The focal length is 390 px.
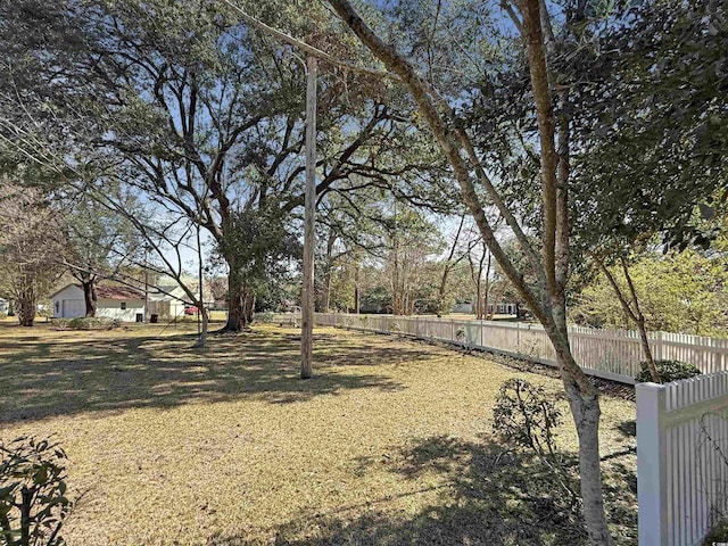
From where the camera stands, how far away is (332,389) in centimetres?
658

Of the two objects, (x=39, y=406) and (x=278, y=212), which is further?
(x=278, y=212)

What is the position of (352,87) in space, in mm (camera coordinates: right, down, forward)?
(-255, -3966, 8352)

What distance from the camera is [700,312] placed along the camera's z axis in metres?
6.46

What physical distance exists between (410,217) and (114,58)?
978 centimetres

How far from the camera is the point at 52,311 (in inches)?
1303

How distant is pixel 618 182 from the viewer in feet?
6.14

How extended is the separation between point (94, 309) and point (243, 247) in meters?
20.7

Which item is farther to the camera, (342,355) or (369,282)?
(369,282)

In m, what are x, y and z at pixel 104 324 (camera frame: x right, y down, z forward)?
(-14.58, 2.90, 21.97)

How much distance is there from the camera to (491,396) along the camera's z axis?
598 cm

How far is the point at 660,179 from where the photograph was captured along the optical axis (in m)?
1.90

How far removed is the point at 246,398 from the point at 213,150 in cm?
830

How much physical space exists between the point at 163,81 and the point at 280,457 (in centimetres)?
1149

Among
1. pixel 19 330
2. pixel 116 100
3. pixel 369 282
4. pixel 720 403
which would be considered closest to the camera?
pixel 720 403

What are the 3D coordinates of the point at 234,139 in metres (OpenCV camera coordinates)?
(-3.94, -4.07, 11.94)

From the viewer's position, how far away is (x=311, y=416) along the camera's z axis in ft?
16.5

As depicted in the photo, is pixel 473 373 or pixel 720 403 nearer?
pixel 720 403

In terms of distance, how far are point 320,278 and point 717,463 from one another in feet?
39.5

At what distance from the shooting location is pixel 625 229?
1.68 metres

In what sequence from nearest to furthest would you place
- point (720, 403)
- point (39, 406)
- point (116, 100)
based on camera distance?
point (720, 403) < point (39, 406) < point (116, 100)

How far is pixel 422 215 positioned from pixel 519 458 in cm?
1137

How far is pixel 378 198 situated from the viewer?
15359 millimetres
